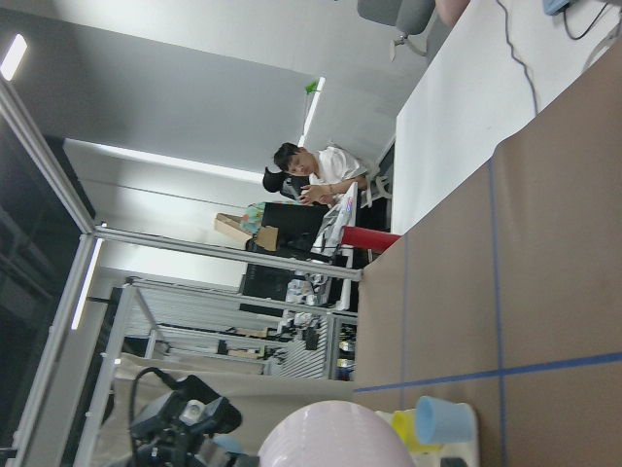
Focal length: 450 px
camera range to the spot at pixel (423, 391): 97.7 cm
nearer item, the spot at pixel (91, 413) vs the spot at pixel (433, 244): the spot at pixel (433, 244)
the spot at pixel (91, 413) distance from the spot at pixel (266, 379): 70.2 cm
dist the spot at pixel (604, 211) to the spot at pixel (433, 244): 49.5 cm
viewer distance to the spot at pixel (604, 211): 57.3 cm
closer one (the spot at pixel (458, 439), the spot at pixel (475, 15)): the spot at pixel (458, 439)
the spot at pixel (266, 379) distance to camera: 194.2 cm
